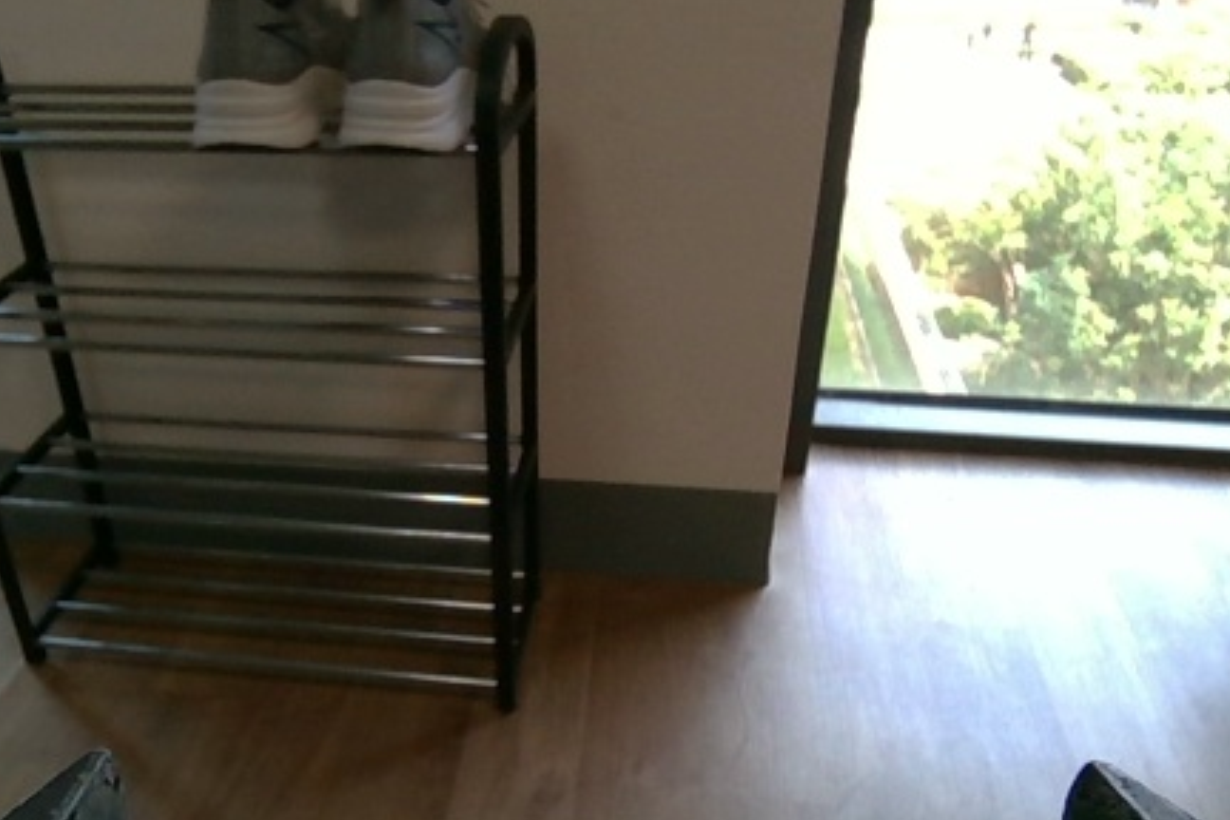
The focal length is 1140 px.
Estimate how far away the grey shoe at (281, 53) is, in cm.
79.0
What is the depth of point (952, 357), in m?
1.33
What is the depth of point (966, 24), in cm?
115.0
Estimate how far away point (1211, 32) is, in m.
1.13
